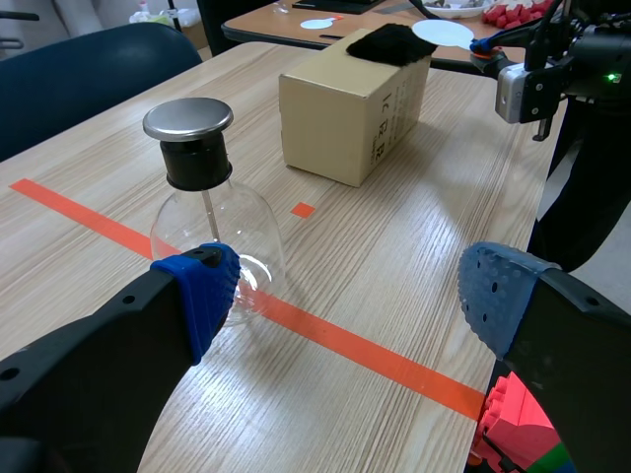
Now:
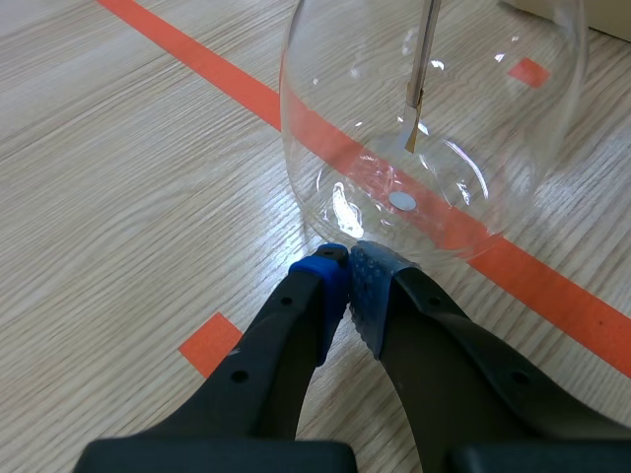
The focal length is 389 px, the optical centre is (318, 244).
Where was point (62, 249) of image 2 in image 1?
hidden
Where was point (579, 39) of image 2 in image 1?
[325, 186]
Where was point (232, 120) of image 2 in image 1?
[130, 263]
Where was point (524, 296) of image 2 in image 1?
[291, 326]
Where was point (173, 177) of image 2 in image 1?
[96, 303]
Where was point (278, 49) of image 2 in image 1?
[155, 213]
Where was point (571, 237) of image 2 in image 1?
[314, 294]
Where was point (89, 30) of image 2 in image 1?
[17, 214]
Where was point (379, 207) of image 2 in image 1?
hidden
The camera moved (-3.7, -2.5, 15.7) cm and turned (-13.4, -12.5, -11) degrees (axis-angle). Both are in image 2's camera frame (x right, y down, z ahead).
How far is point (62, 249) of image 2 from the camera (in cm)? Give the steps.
In image 1: hidden, so can't triangulate
Depth by eye ~ 17.4 cm
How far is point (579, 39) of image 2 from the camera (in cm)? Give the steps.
In image 1: (325, 186)
Lens distortion: small
Corrected for the turn = (325, 186) rotated by (13.4, 12.5, 11) degrees = (436, 96)
Disparity in x = 436 - 579 = -143 px
Pixels from centre = 436 - 318 = 118 px
Depth = (focal length * move right - pixels from centre * move ahead) / disparity = (389 * (-3.7) - 118 * 15.7) / (-143) = (-1439.3 - 1852.6) / (-143) = -3291.9 / (-143) = 23.0 cm
